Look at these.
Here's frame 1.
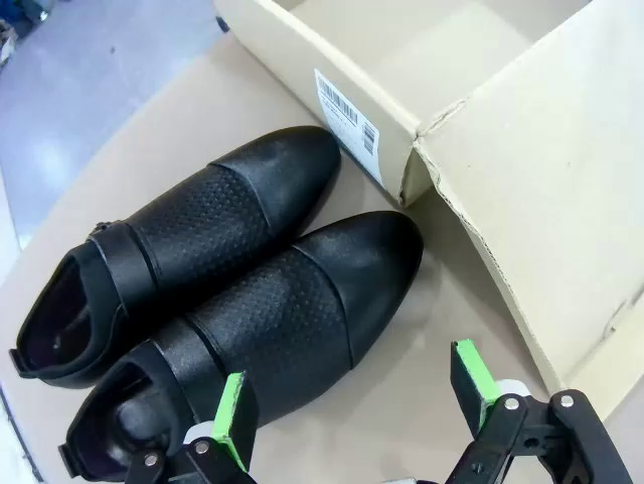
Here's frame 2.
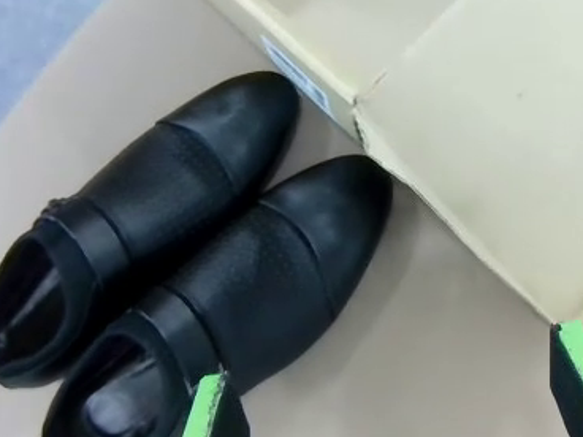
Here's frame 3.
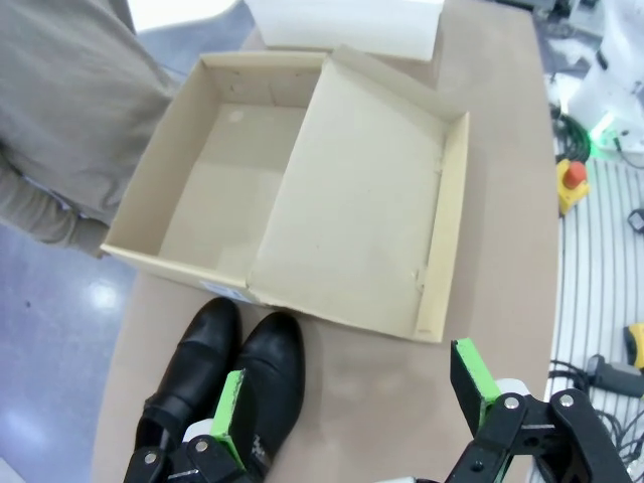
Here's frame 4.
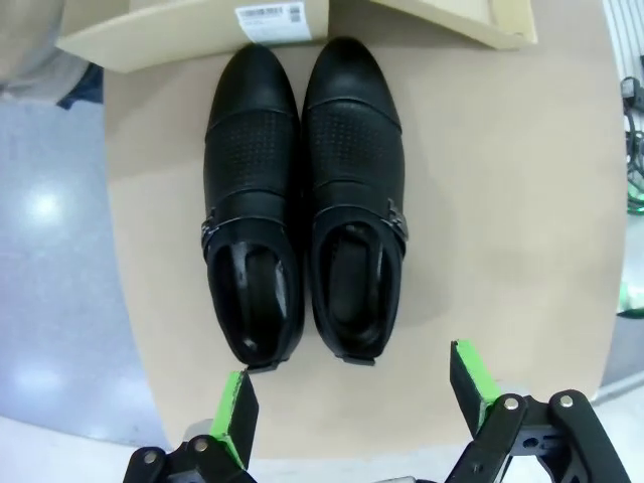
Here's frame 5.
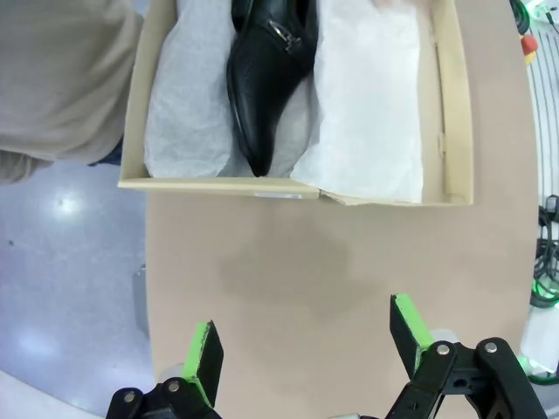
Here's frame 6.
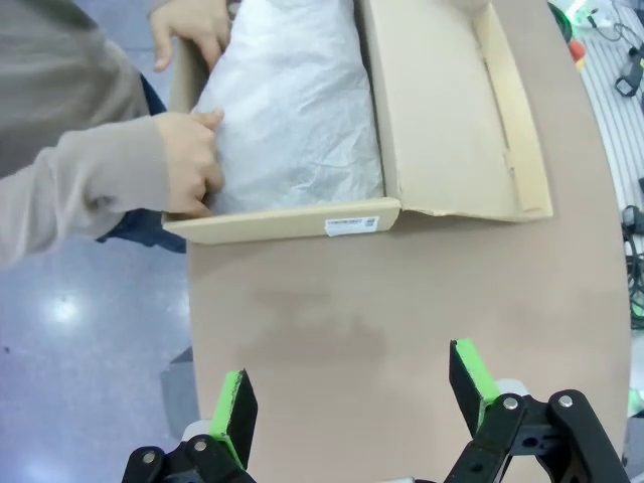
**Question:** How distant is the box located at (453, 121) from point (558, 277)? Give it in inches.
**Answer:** ~9.4 inches

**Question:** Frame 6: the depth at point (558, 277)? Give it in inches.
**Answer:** ~15.9 inches

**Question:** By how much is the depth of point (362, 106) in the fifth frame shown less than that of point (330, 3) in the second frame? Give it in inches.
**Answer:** 2.8 inches

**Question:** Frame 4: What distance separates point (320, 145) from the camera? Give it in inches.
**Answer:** ~10.8 inches

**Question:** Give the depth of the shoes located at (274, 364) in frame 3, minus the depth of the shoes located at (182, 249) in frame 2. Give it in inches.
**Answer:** 2.5 inches

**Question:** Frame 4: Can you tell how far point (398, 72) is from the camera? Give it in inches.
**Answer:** ~12.1 inches

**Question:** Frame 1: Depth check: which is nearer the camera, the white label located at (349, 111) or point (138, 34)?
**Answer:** the white label located at (349, 111)

